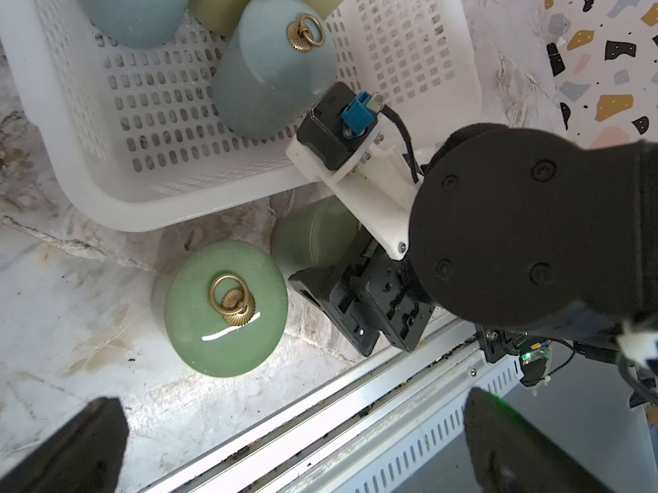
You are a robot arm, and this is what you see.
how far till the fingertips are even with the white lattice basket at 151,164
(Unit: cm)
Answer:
20.7 centimetres from the fingertips.
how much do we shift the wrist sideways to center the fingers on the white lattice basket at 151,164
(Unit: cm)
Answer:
Approximately 11.6 centimetres to the left.
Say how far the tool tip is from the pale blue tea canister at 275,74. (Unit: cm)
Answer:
About 20.3 centimetres straight-line.
